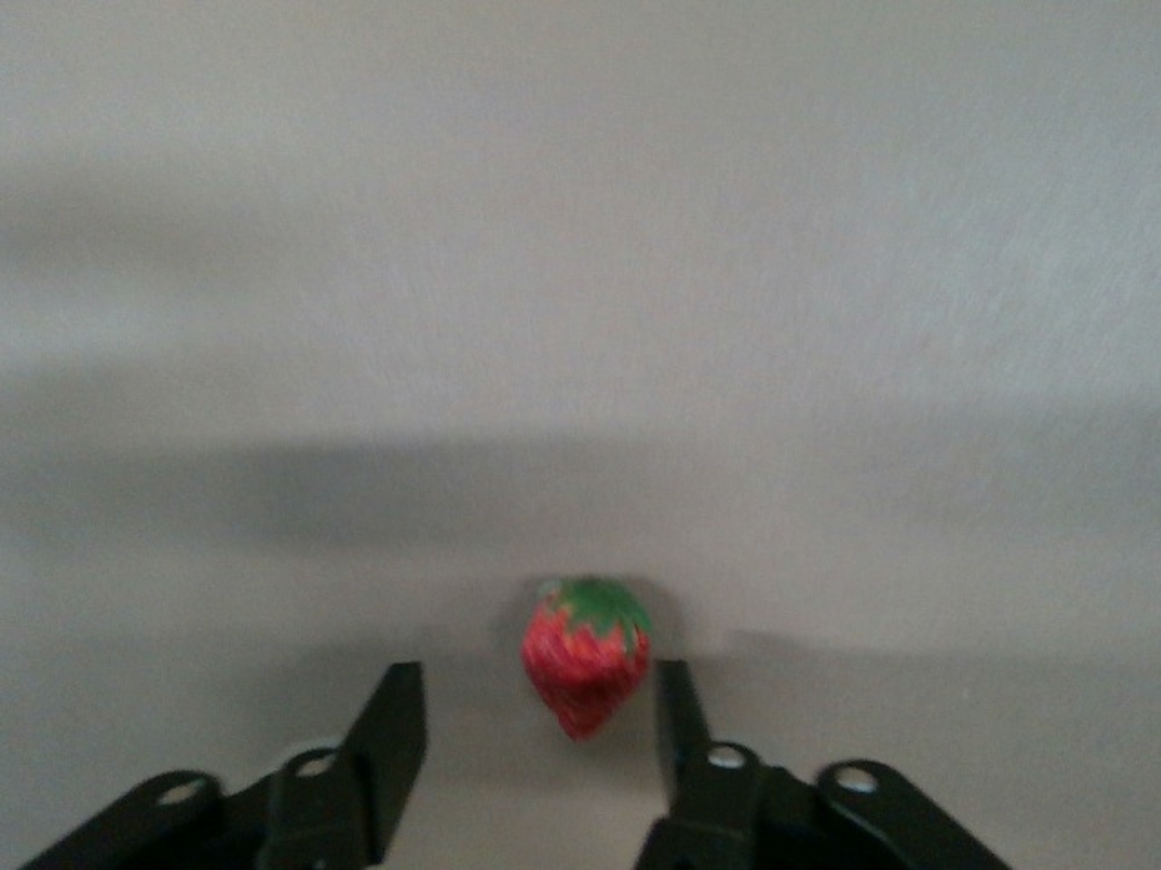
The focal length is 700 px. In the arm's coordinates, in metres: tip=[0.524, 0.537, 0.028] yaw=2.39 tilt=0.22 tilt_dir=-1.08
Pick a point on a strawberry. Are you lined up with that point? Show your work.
Strawberry: at (586, 638)
Going straight down, the gripper lands at: (543, 685)
Gap right in the image: about 0.010 m
Gap up in the image: about 0.012 m
Image right, in the arm's axes = (cos(yaw), sin(yaw)) = (cos(2.39), sin(2.39)) = (-0.731, 0.683)
Image up, in the arm's axes = (-sin(yaw), cos(yaw)) = (-0.683, -0.731)
Move = gap right * image right + gap up * image up = 0.010 * (-0.731, 0.683) + 0.012 * (-0.683, -0.731) = (-0.016, -0.002) m
Goal = tip + move = (0.524, 0.537) + (-0.016, -0.002) = (0.508, 0.535) m
Length of the move = sqrt((-0.016)^2 + (-0.002)^2) = 0.016 m
Lined up (within 0.02 m)? 0.016 < 0.02, so yes
